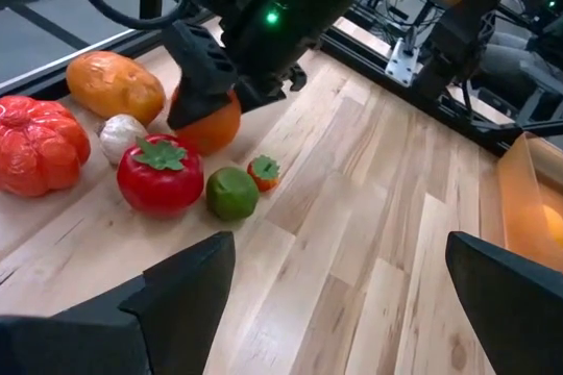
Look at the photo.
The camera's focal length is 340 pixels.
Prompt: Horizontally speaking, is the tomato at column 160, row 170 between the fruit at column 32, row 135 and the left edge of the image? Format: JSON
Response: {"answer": "no"}

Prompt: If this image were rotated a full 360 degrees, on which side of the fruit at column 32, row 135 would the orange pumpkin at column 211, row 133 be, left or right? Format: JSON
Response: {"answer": "right"}

